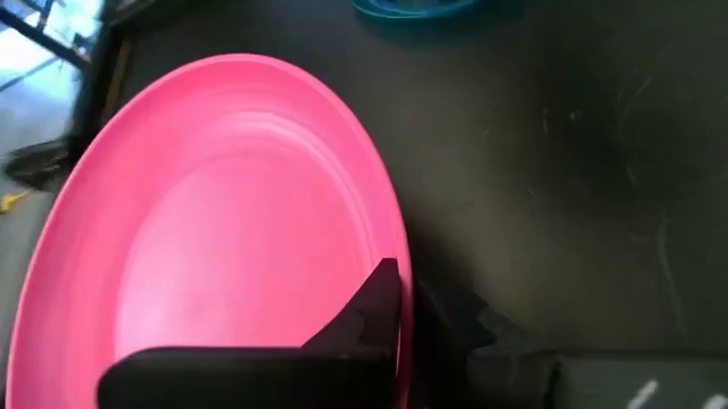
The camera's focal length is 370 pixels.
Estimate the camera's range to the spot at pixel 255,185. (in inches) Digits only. 6.2
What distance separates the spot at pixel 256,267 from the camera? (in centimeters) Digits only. 15.1
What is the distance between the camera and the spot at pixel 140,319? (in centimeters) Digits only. 17.4
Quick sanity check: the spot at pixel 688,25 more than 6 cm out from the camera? yep
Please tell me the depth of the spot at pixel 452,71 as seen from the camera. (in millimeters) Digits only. 195
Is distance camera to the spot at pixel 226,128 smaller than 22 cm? yep
